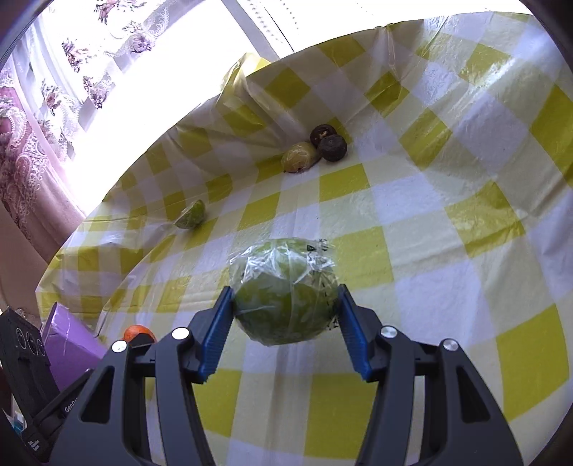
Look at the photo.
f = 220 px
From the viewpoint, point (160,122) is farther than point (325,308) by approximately 297 mm.
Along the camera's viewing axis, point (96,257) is 351 mm out.
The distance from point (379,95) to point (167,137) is 380 mm.
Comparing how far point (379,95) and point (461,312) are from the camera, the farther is point (379,95).
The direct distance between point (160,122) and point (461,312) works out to 578 mm.
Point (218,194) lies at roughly 410 mm from the camera.
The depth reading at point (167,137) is 357 mm.
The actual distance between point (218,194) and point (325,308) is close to 364 mm.
